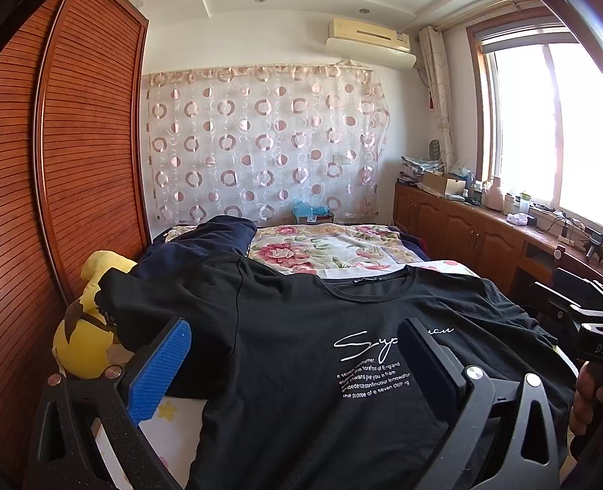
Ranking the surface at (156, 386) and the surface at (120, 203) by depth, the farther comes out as the surface at (120, 203).
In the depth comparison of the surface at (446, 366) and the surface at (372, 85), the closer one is the surface at (446, 366).
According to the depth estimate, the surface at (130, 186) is 101.9 centimetres from the camera.
